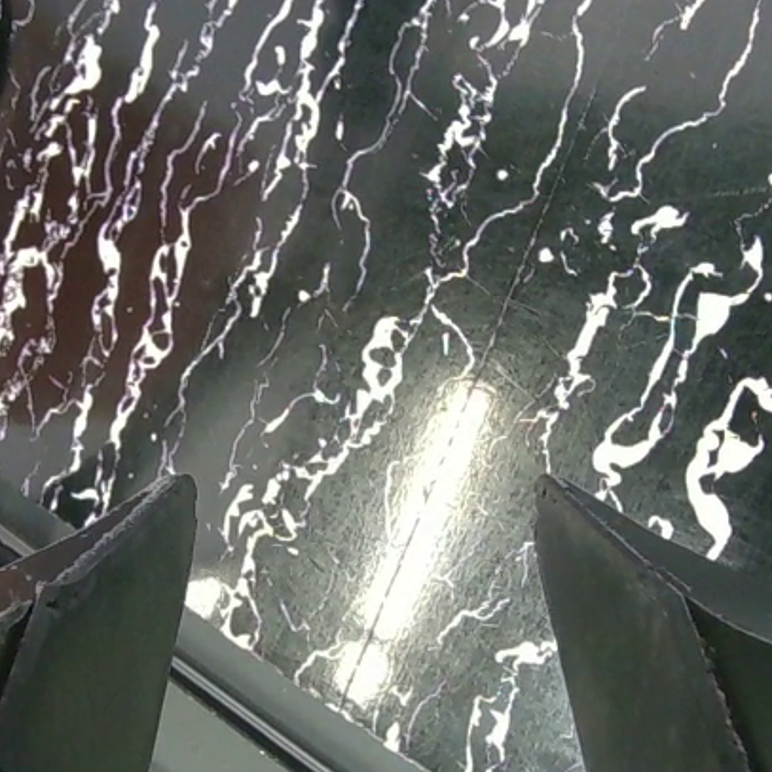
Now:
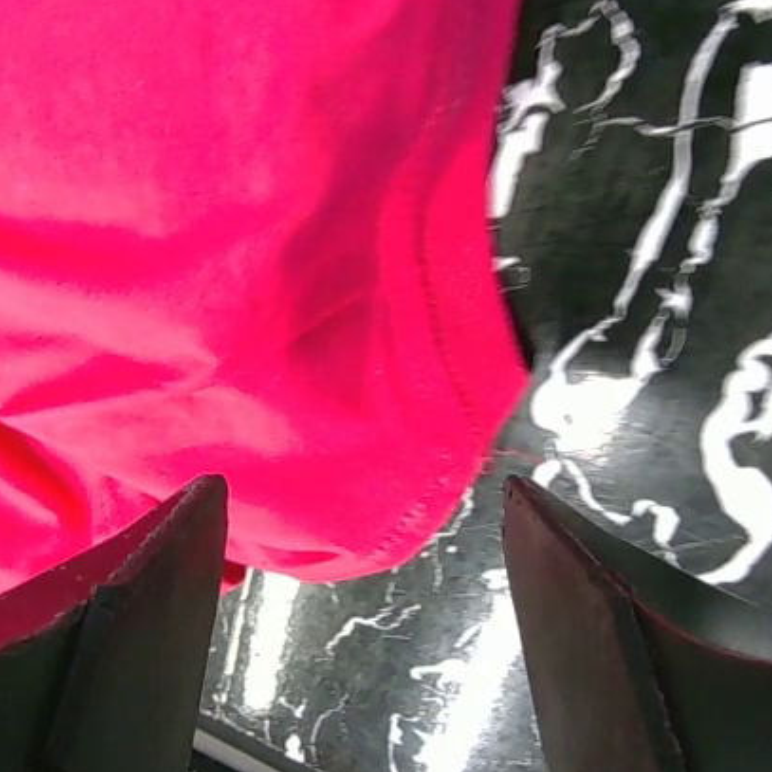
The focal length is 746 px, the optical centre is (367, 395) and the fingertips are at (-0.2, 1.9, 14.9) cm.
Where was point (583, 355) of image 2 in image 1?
[622, 428]
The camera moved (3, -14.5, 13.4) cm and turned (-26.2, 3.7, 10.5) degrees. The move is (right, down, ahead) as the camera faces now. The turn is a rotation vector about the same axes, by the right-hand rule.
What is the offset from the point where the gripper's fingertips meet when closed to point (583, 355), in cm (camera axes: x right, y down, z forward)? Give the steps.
In image 1: (622, 428)
Lens distortion: small
With the camera's turn undone = (622, 428) rotated by (26.2, -3.7, -10.5) degrees = (561, 24)
Parallax in y = 24 - 355 = -331 px
Pixels from centre = 24 - 395 = -371 px
Depth = (focal length * move down - pixels from centre * move ahead) / parallax = (746 * (-14.5) - (-371) * 13.4) / (-331) = (-10817 - (-4971.4)) / (-331) = -5845.6 / (-331) = 17.7 cm
Right of the camera = (x - centre x) * depth / focal length = (583 - 367) * 17.7 / 746 = 5.1 cm
Down from the camera = (y - centre y) * depth / focal length = (355 - 395) * 17.7 / 746 = -0.9 cm
From the fingertips = (right, down, depth) - fingertips = (5.1, -0.9, 17.7) - (-0.2, 1.9, 14.9) = (5.3, -2.8, 2.8) cm
Between the fingers? no
